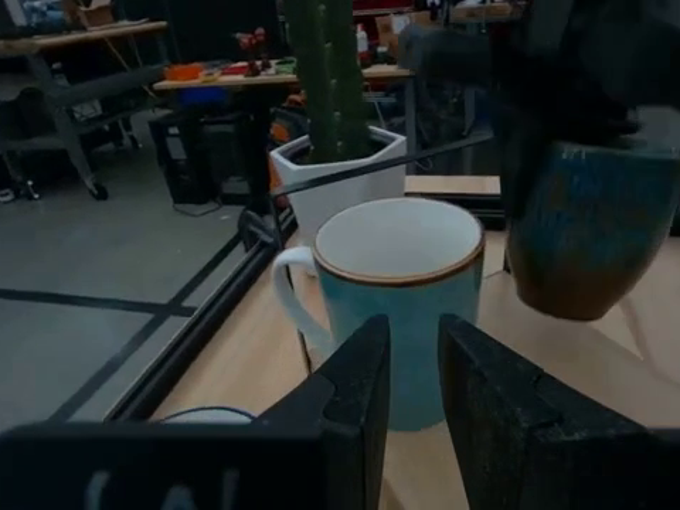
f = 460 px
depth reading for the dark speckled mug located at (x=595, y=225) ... 0.23 m.
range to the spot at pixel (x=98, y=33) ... 3.10 m.
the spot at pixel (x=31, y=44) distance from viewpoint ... 2.85 m.
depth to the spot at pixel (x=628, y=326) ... 0.38 m.
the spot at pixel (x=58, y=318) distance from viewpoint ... 2.05 m.
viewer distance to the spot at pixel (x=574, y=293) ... 0.26 m.
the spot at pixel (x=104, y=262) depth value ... 2.43 m.
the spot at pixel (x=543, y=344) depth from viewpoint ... 0.33 m.
